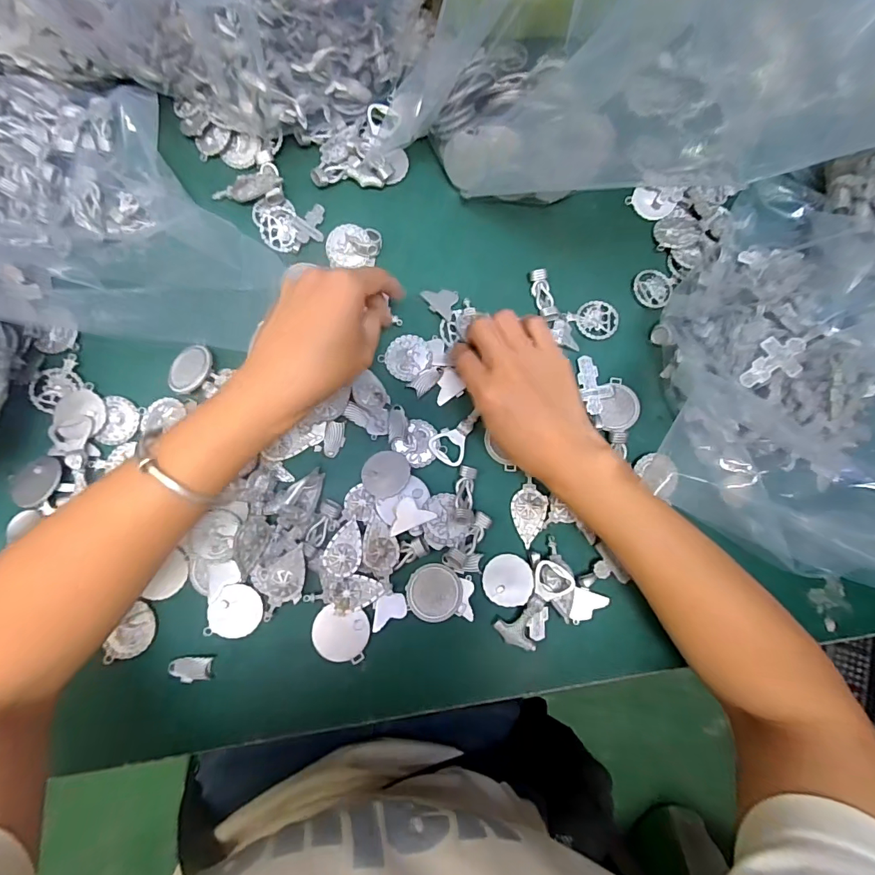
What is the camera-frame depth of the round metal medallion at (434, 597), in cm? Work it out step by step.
Edge pixels: (434, 563), (434, 623)
Physical size parallel to the image plane: about 4.5 cm
Size in the image = 623 - 563 = 60 px
Focal length: about 460 px
Distance from the camera = focal length * physical size / size in the image = 460 * 4.5 / 60 = 34.5 cm
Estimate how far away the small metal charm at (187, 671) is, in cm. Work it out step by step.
Edge pixels: (168, 669), (211, 670)
Physical size parallel to the image plane: about 3.1 cm
Size in the image = sqrt((211 - 168)^2 + (670 - 669)^2) = 43 px
Distance from the camera = focal length * physical size / size in the image = 460 * 3.1 / 43 = 33.2 cm
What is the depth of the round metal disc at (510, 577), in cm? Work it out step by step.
Edge pixels: (507, 553), (507, 608)
Physical size parallel to the image plane: about 4.1 cm
Size in the image = 608 - 553 = 55 px
Distance from the camera = focal length * physical size / size in the image = 460 * 4.1 / 55 = 34.3 cm
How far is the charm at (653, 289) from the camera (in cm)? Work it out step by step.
Edge pixels: (633, 279), (669, 297)
Physical size parallel to the image plane: about 3.5 cm
Size in the image = sqrt((669 - 633)^2 + (297 - 279)^2) = 40 px
Distance from the camera = focal length * physical size / size in the image = 460 * 3.5 / 40 = 40.2 cm
